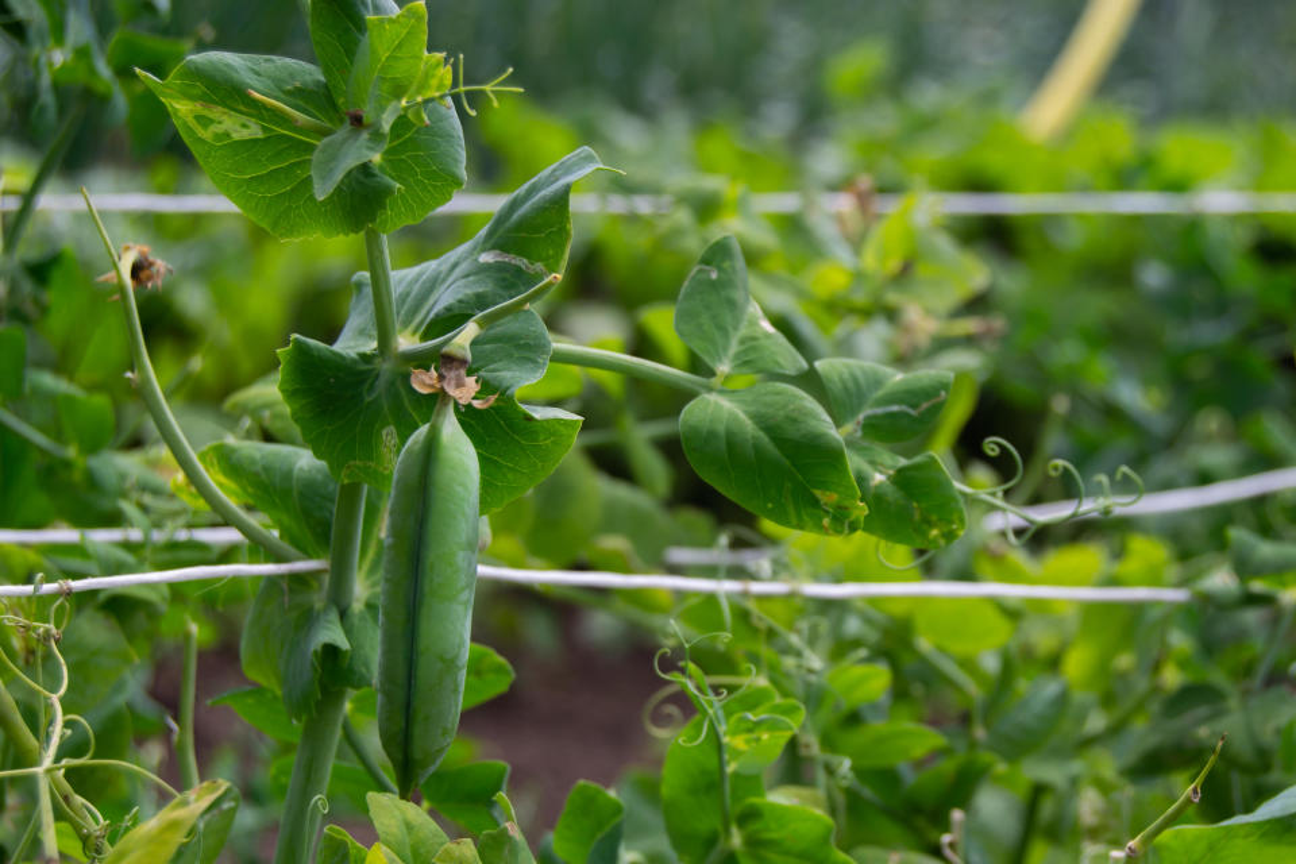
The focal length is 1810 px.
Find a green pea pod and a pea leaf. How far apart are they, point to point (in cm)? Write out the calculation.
Green pea pod: pixel (427, 596), depth ≈ 36.2 cm
Pea leaf: pixel (290, 149), depth ≈ 38.8 cm
Gap across the image ≈ 9.9 cm
Depth gap = 38.8 - 36.2 = 2.6 cm
Straight-line distance = sqrt(gap across the image^2 + depth gap^2) = sqrt(9.9^2 + 2.6^2) = 10.2 cm
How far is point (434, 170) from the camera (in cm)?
38.7
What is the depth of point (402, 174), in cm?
38.8
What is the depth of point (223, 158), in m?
0.383
